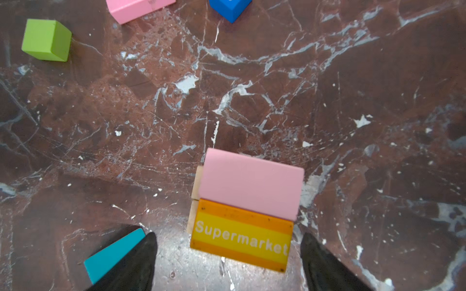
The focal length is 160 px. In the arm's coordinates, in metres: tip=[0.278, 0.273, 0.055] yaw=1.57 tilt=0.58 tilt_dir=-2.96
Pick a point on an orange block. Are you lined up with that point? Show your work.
Orange block: pixel (248, 237)
Spot straight below the gripper: (226, 237)
Error right in the image ≈ 0.013 m
Error up in the image ≈ 0.000 m
Image right, in the arm's axes = (cos(yaw), sin(yaw)) = (cos(1.57), sin(1.57)) = (0.001, 1.000)
Image up, in the arm's axes = (-sin(yaw), cos(yaw)) = (-1.000, 0.001)
Move = error right × image right + error up × image up = 0.013 × (0.001, 1.000) + 0.000 × (-1.000, 0.001) = (0.000, 0.013) m
Target = tip + move = (0.278, 0.273) + (0.000, 0.013) = (0.278, 0.286) m
Distance to move = √(0.000² + 0.013²) = 0.013 m
Lined up (within 0.02 m)? 0.013 < 0.02, so yes
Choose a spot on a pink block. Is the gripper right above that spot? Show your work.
Pink block: pixel (253, 184)
Spot straight below the gripper: (226, 237)
Error right in the image ≈ 0.017 m
Error up in the image ≈ 0.029 m
Image right, in the arm's axes = (cos(yaw), sin(yaw)) = (cos(1.57), sin(1.57)) = (0.001, 1.000)
Image up, in the arm's axes = (-sin(yaw), cos(yaw)) = (-1.000, 0.001)
Move = error right × image right + error up × image up = 0.017 × (0.001, 1.000) + 0.029 × (-1.000, 0.001) = (-0.029, 0.017) m
Target = tip + move = (0.278, 0.273) + (-0.029, 0.017) = (0.249, 0.290) m
Distance to move = √((-0.029)² + 0.017²) = 0.034 m
Lined up (within 0.02 m)? 0.034 ≥ 0.02, so no
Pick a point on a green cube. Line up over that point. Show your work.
Green cube: pixel (47, 36)
Spot straight below the gripper: (226, 237)
Error right in the image ≈ -0.169 m
Error up in the image ≈ 0.151 m
Image right, in the arm's axes = (cos(yaw), sin(yaw)) = (cos(1.57), sin(1.57)) = (0.001, 1.000)
Image up, in the arm's axes = (-sin(yaw), cos(yaw)) = (-1.000, 0.001)
Move = error right × image right + error up × image up = -0.169 × (0.001, 1.000) + 0.151 × (-1.000, 0.001) = (-0.151, -0.169) m
Target = tip + move = (0.278, 0.273) + (-0.151, -0.169) = (0.127, 0.104) m
Distance to move = √((-0.151)² + (-0.169)²) = 0.227 m
Lined up already (within 0.02 m)? 0.227 ≥ 0.02, so no
